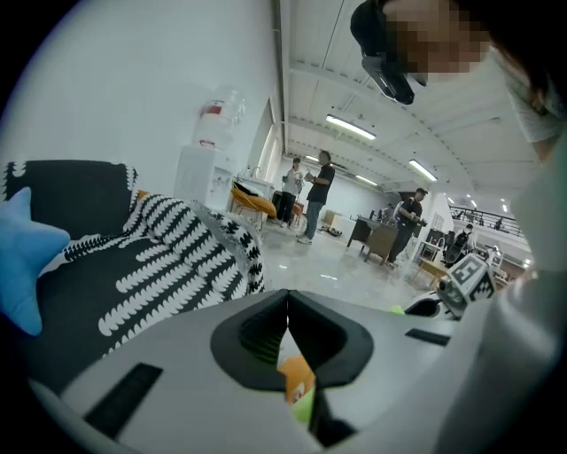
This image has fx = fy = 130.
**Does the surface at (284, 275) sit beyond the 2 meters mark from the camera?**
No

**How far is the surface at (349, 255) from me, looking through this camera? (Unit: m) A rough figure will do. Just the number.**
2.27

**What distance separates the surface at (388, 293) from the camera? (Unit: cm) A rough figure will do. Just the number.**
122

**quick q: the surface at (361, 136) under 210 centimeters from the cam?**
No

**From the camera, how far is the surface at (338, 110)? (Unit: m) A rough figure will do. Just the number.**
2.24

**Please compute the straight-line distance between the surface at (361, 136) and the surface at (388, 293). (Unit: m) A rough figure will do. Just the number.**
3.69

